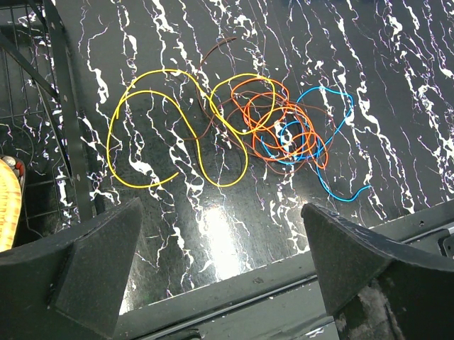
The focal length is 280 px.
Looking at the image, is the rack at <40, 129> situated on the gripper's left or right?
Left.
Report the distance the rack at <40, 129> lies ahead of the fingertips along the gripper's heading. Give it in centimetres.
18.8 centimetres.
